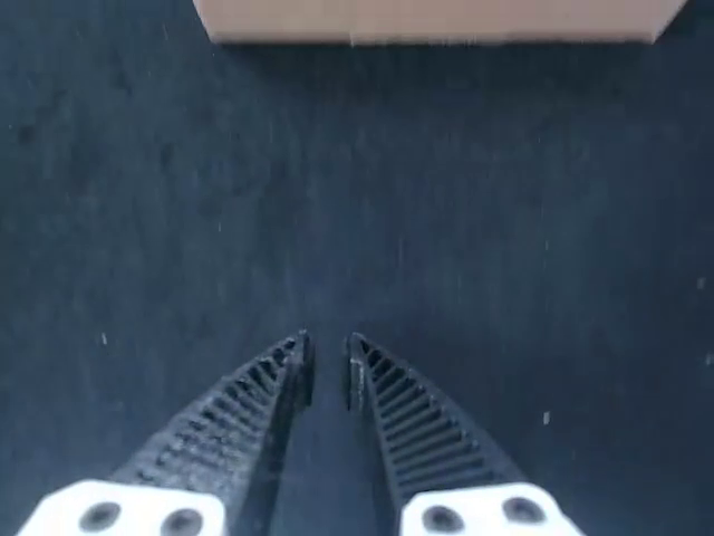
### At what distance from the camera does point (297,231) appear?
168 millimetres

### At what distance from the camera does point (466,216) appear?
165 millimetres

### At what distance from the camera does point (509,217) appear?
163 millimetres

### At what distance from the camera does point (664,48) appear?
170 millimetres

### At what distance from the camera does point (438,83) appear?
173 millimetres

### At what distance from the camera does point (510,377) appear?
154 millimetres

